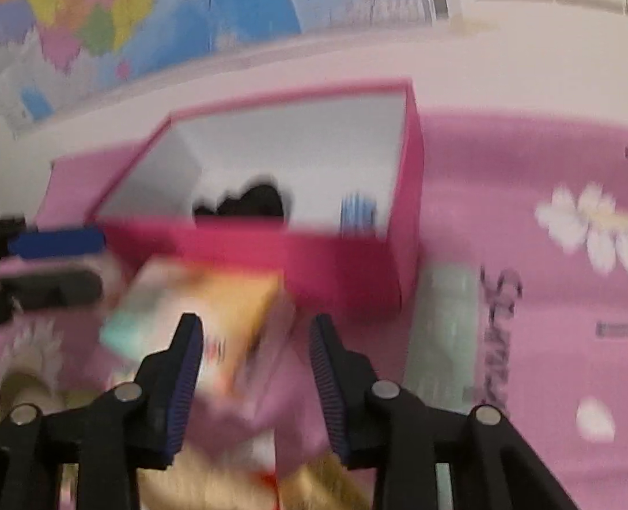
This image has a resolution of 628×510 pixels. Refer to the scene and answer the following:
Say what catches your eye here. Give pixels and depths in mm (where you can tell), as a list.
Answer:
- box (326, 272): 223 mm
- blurred tissue pack (205, 318)

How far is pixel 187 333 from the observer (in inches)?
4.11

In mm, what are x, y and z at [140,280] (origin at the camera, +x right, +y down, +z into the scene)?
(-139, 22, 264)

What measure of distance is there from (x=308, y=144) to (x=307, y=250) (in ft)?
0.619

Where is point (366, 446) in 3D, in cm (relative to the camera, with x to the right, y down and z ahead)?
(1.3, 4.2, 7.0)

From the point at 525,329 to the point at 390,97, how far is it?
0.220 meters

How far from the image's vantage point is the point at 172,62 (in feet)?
1.241

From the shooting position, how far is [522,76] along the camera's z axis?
273 mm

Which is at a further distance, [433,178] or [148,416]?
[433,178]

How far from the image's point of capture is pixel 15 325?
1.112 ft

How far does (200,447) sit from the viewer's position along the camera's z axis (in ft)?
0.698

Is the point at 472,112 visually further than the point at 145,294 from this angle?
Yes

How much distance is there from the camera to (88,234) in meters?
0.167

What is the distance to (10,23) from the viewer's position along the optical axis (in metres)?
0.356

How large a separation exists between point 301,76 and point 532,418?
37.9 centimetres

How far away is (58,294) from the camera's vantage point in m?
0.120

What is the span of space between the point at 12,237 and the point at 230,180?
0.969 ft

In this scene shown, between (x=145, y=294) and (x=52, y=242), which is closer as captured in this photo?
(x=52, y=242)
